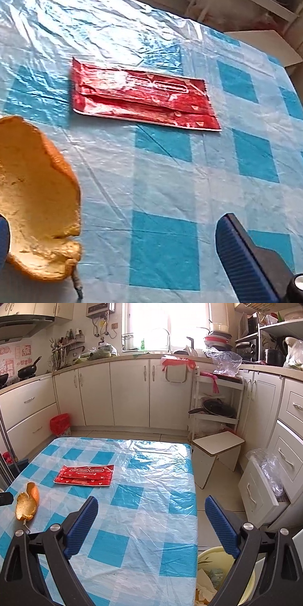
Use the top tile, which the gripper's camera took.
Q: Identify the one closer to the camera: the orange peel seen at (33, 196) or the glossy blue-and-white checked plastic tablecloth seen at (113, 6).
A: The orange peel
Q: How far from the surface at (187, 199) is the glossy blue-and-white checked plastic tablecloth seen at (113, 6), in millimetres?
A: 257 mm
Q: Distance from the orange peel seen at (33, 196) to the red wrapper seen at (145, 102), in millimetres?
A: 146 mm
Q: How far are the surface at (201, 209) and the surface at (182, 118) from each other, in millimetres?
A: 95 mm
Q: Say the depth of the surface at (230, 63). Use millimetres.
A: 406 mm
